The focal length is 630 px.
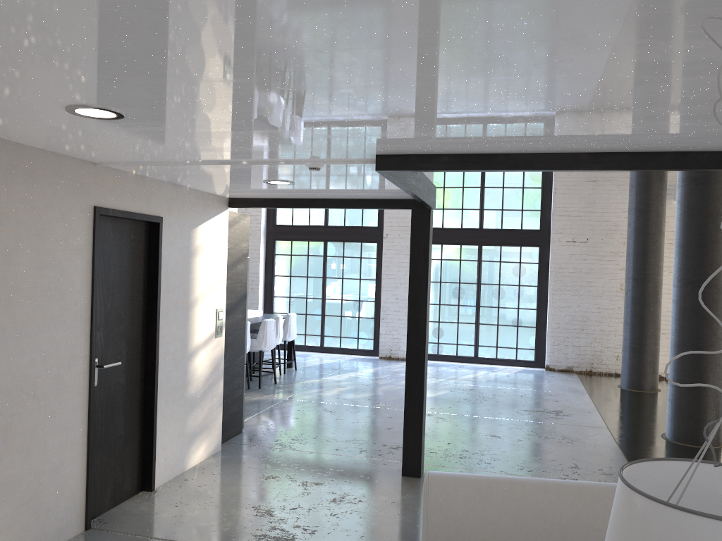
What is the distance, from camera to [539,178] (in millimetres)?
11362

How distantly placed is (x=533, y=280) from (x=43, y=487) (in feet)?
30.8

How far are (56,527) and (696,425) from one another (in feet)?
19.2

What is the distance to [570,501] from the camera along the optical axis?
267cm

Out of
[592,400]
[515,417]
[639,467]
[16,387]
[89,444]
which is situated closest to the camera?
[639,467]

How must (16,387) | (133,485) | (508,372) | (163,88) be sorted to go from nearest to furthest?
(163,88), (16,387), (133,485), (508,372)

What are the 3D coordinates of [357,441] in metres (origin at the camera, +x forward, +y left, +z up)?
(6.11, 0.03, -1.58)

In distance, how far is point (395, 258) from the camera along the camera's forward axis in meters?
11.7

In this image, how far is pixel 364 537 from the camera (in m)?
3.93

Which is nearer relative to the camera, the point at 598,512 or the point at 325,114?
the point at 325,114

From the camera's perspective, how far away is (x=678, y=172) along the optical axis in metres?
6.61

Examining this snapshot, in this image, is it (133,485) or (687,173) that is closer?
(133,485)

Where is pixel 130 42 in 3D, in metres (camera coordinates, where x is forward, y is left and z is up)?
(1.70, 0.63, 0.65)

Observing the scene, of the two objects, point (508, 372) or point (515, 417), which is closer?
point (515, 417)

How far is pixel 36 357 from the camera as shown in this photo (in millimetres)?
3440

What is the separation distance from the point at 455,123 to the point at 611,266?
30.1 ft

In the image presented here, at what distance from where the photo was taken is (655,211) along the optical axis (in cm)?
930

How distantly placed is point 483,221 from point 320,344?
13.0 ft

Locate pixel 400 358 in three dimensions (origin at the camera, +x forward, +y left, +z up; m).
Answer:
(11.70, -0.73, -1.46)

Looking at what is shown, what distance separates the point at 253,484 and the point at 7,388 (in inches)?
82.9

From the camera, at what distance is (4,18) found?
1562 mm

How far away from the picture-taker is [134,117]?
2.59 m

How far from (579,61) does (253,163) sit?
2.25 m
